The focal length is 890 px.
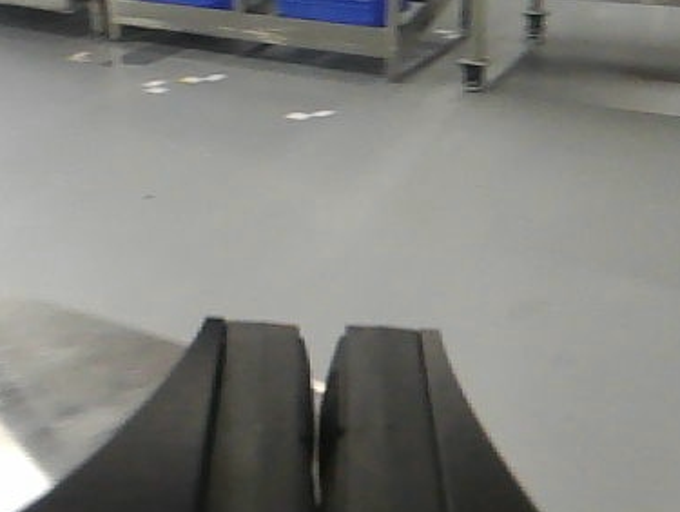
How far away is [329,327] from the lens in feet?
5.616

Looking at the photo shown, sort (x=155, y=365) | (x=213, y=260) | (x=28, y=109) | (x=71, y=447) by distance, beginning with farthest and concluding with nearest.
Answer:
(x=28, y=109) → (x=213, y=260) → (x=155, y=365) → (x=71, y=447)

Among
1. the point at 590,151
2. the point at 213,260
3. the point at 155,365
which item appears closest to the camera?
the point at 155,365

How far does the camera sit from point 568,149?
239.5 cm

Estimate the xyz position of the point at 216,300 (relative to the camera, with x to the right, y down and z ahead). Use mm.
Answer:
(-245, 89, 1796)

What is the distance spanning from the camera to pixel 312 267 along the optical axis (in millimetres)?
1892

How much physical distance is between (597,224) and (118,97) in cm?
154.7

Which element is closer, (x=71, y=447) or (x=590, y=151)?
(x=71, y=447)

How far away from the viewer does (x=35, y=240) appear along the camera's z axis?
200.8cm

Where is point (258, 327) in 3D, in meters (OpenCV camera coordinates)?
(-0.011, 0.009, 0.118)

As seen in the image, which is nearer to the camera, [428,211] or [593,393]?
[593,393]

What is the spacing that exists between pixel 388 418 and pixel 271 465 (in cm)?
1.5

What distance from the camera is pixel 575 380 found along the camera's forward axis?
5.172 feet

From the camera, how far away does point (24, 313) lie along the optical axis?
0.463m

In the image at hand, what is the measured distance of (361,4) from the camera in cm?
278.9

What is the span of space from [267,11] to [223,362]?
307.9cm

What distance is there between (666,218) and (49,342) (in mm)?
1847

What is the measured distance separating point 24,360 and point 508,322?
1.383m

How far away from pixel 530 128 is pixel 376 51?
0.598 meters

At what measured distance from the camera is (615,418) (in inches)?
58.81

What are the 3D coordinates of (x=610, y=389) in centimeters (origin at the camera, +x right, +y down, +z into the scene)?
(45.5, 22.2, 155.7)

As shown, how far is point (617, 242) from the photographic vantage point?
1.967 meters

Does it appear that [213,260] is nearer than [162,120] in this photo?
Yes
